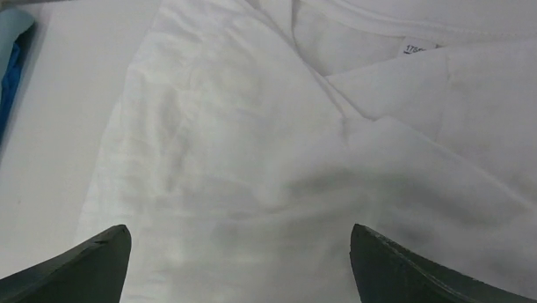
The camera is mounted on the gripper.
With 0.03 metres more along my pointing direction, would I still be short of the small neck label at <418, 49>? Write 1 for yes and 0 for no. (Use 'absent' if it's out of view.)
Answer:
1
